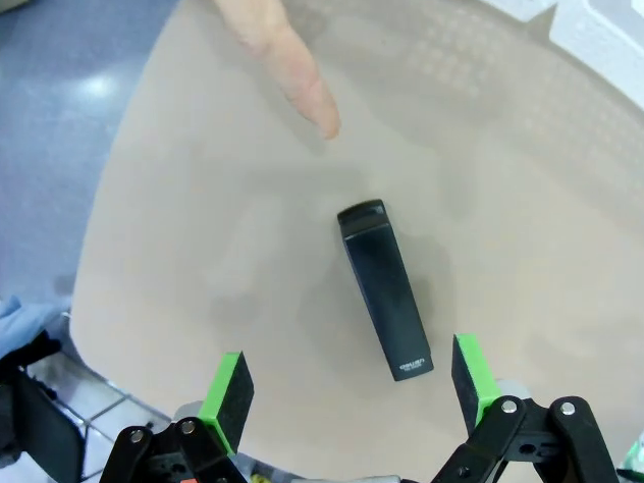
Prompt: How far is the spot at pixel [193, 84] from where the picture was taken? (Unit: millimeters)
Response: 249 mm.

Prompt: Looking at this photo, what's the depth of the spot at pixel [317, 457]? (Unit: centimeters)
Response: 28.1 cm.

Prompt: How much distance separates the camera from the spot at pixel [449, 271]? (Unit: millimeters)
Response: 252 mm.

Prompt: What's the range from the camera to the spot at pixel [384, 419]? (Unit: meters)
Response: 0.271 m.

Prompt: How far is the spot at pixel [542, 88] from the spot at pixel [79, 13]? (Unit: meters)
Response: 1.770 m.

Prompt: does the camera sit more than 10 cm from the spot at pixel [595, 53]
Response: Yes.

